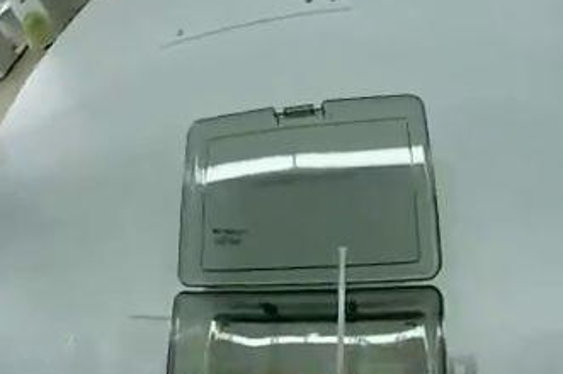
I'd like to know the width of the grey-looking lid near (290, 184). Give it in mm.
116 millimeters
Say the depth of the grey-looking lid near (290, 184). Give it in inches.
9.1 inches
